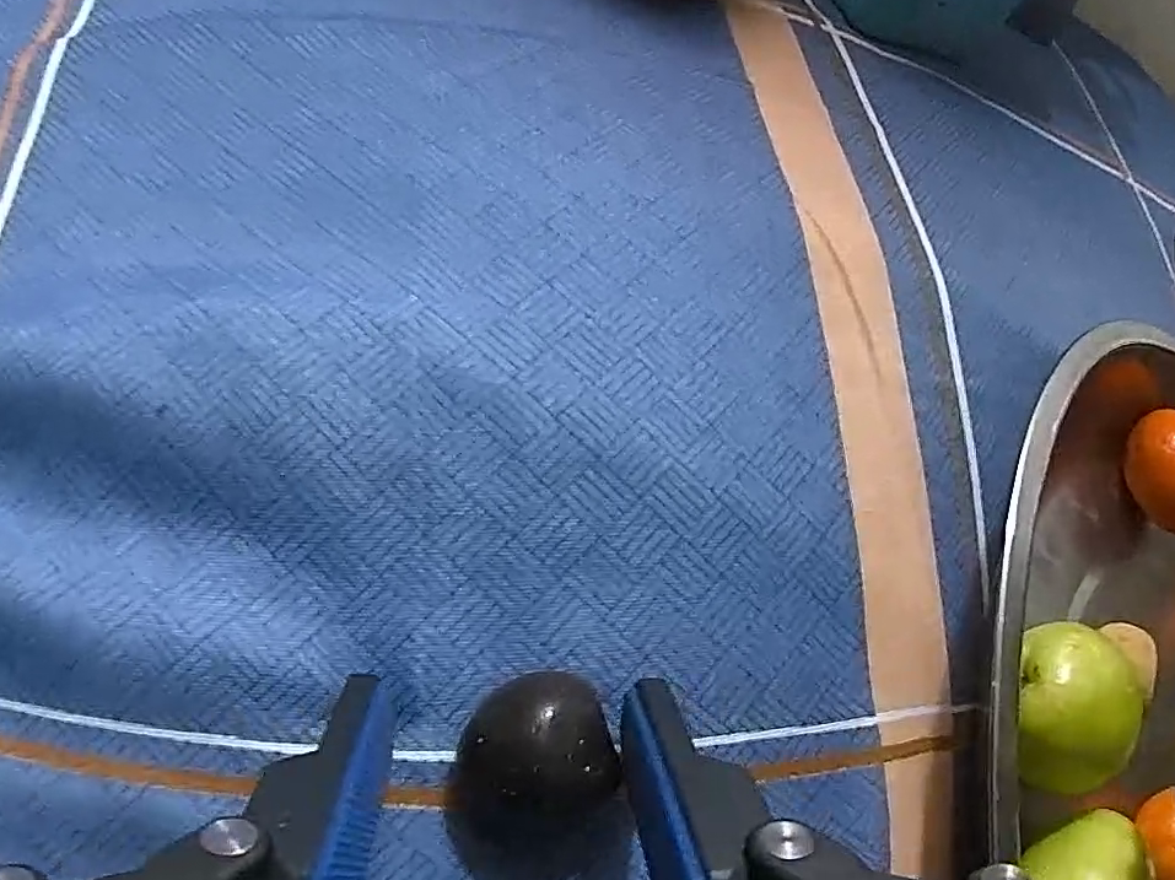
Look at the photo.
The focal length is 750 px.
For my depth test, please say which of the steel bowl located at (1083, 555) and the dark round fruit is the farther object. the steel bowl
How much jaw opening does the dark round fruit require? approximately 2.7 cm
